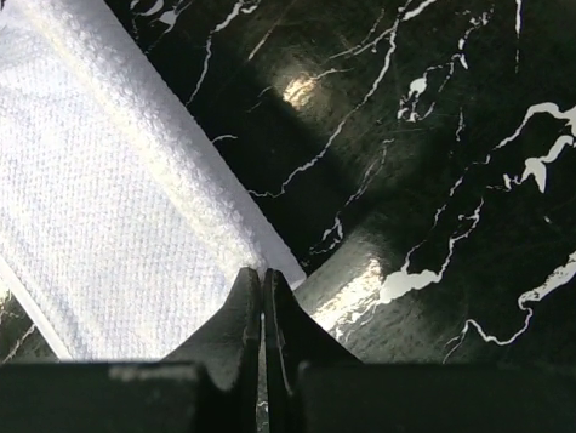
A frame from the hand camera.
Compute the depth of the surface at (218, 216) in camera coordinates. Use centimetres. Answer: Maybe 16.3 centimetres.
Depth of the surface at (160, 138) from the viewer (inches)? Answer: The camera is 6.6 inches from the surface at (160, 138).
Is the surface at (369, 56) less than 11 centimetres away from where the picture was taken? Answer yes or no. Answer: No
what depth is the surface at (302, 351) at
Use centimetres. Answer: The depth is 8.4 centimetres.
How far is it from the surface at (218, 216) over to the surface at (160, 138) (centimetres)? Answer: Estimated: 3.6 centimetres.
